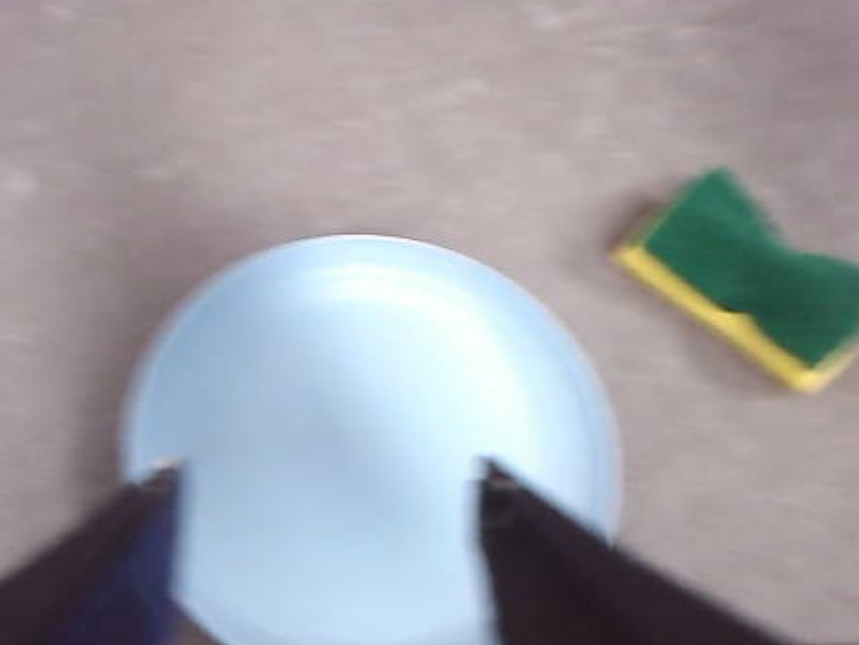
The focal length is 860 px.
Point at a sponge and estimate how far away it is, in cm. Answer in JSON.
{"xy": [756, 275], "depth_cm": 40.0}
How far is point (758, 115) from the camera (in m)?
0.498
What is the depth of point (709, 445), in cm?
39.5
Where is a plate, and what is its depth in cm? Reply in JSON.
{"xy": [361, 428], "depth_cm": 38.7}
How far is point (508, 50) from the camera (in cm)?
51.7
